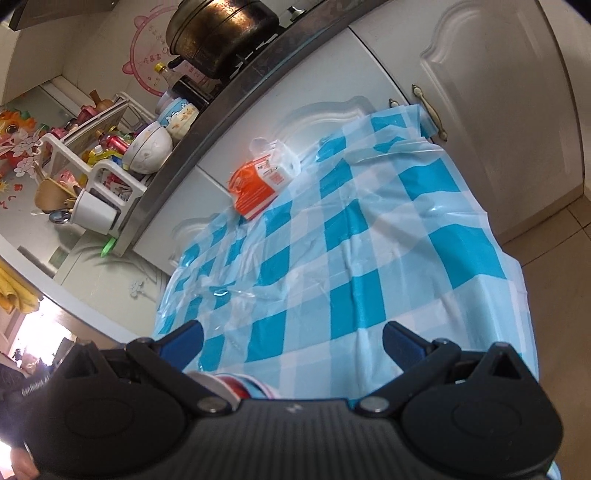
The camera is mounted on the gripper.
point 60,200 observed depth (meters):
0.473
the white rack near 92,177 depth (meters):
0.503
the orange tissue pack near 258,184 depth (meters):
0.419
